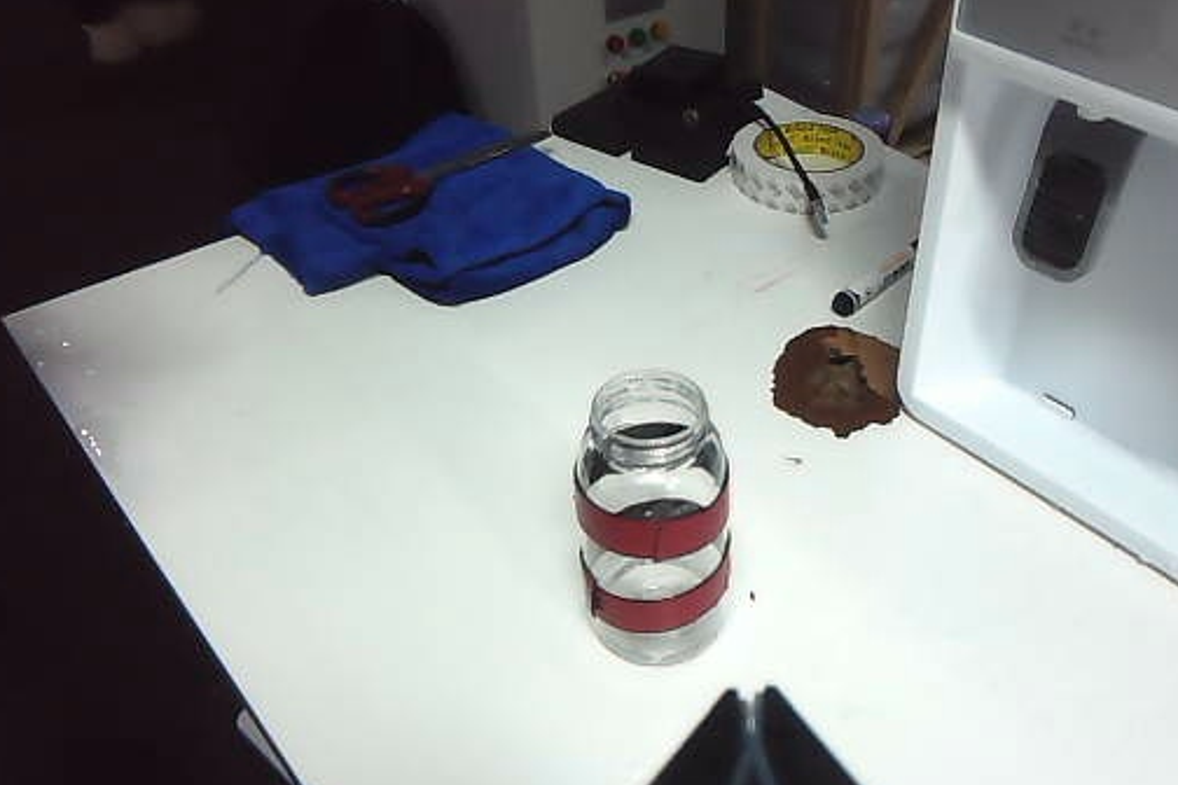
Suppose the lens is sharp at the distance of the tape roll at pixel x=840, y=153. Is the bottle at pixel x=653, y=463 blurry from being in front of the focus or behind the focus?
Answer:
In front of the focus
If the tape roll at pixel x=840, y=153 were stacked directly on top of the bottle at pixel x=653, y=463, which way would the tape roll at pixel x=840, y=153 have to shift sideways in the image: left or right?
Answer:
Left
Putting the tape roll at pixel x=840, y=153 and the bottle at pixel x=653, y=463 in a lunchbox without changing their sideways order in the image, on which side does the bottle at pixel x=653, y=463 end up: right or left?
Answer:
Left
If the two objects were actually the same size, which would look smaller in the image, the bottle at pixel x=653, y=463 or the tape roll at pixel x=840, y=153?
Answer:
The tape roll
